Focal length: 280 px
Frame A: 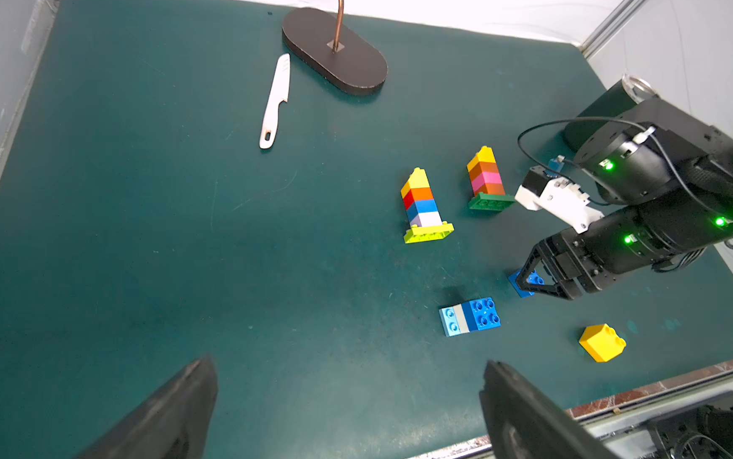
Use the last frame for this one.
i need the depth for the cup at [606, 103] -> 0.512 m
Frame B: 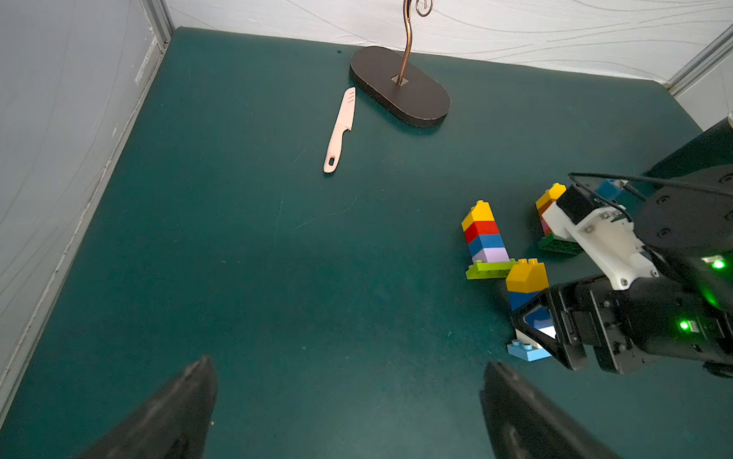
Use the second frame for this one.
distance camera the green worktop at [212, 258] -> 0.342 m
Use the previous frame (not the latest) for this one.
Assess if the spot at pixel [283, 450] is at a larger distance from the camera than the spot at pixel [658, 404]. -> no
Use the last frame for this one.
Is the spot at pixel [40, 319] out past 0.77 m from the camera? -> no
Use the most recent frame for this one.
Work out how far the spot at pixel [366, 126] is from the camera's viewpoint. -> 0.487 m
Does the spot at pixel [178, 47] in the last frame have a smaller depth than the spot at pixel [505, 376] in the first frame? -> no
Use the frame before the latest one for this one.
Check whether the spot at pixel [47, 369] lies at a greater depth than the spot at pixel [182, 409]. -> yes
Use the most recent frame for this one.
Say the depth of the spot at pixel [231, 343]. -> 0.305 m
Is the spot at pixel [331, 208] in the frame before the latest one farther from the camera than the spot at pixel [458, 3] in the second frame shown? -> no
